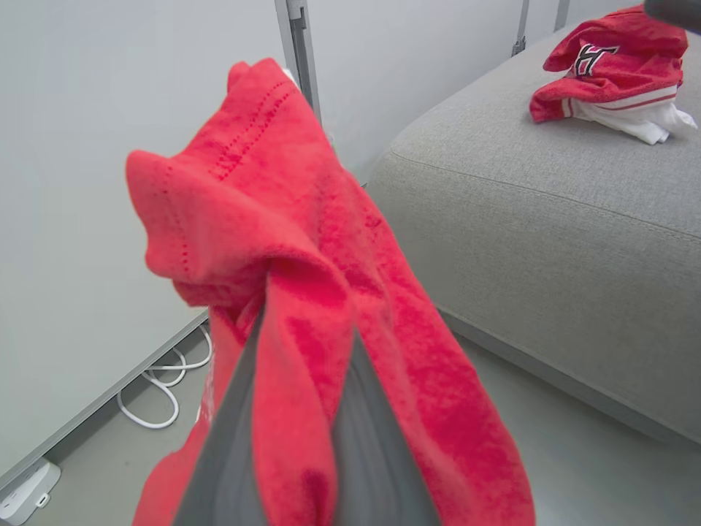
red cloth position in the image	(x=299, y=292)
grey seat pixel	(x=576, y=240)
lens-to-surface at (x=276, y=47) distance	57.5 centimeters
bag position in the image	Not visible
